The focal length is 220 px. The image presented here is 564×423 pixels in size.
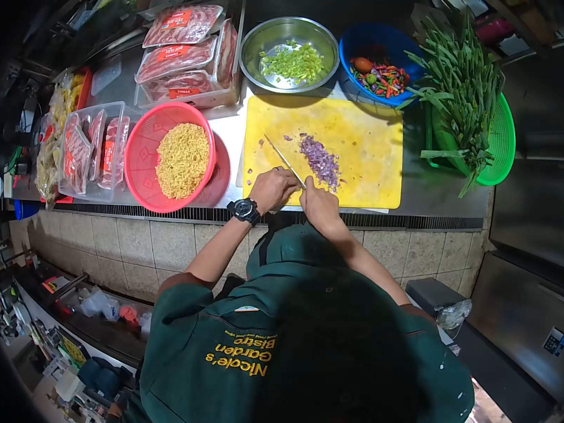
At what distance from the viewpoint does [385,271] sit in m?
0.394

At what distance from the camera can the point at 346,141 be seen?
1.781 feet

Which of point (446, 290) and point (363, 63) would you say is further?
point (446, 290)

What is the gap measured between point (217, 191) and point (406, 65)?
2.235 ft

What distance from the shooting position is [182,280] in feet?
1.123

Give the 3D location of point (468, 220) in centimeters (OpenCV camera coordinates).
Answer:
(164.0, 8.2, 138.3)

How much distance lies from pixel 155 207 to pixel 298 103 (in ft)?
1.460

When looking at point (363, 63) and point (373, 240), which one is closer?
point (363, 63)

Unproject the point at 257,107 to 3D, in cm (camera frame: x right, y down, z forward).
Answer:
(-7.0, -27.4, 52.6)

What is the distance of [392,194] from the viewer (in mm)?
560

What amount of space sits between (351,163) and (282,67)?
338 mm

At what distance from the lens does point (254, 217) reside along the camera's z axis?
1.487 feet

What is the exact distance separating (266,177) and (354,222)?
1.056m

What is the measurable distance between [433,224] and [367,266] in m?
1.412

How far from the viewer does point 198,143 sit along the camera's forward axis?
514mm

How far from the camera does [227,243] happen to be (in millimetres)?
419

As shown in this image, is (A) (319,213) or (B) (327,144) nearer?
(A) (319,213)

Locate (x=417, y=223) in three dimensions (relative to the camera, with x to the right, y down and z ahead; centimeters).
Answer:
(100.5, 9.4, 138.1)

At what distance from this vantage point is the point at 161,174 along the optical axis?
1.723ft

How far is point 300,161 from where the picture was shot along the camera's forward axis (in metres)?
0.552

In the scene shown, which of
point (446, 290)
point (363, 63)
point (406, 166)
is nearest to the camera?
point (363, 63)

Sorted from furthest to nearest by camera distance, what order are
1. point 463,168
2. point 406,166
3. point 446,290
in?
point 446,290
point 406,166
point 463,168

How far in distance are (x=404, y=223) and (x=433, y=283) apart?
60.3cm
